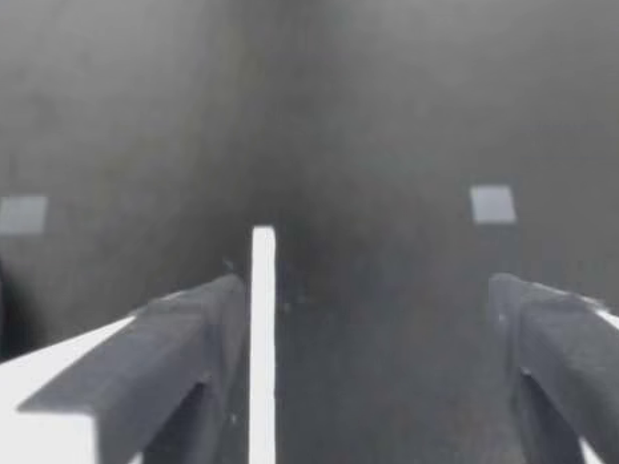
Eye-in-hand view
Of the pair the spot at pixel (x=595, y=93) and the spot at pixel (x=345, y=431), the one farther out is the spot at pixel (x=595, y=93).
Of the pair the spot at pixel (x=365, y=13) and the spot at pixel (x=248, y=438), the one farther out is the spot at pixel (x=365, y=13).
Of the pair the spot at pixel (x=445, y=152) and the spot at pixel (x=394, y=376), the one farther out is the spot at pixel (x=445, y=152).
